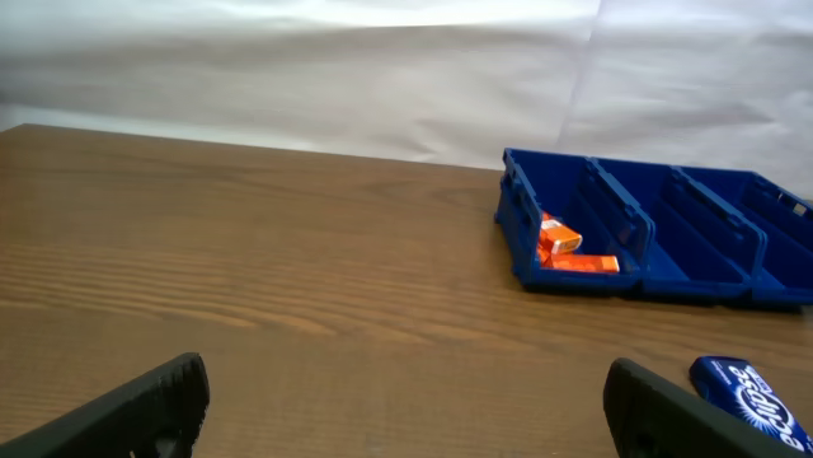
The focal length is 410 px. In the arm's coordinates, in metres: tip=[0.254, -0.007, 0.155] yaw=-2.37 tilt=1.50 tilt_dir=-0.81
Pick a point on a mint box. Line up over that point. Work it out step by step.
Mint box: pixel (751, 396)
Spot straight below the gripper: below the image
Error right in the image: about 0.242 m
Error up in the image: about 0.126 m
Image right, in the arm's axes = (cos(yaw), sin(yaw)) = (cos(-2.37), sin(-2.37)) = (-0.717, -0.697)
Image up, in the arm's axes = (-sin(yaw), cos(yaw)) = (0.697, -0.717)
Move = error right * image right + error up * image up = 0.242 * (-0.717, -0.697) + 0.126 * (0.697, -0.717) = (-0.086, -0.259) m
Goal = tip + move = (0.254, -0.007) + (-0.086, -0.259) = (0.168, -0.266) m
Distance to move = sqrt((-0.086)^2 + (-0.259)^2) = 0.273 m
Lined up to begin with (within 0.02 m)? 0.273 >= 0.02, so no
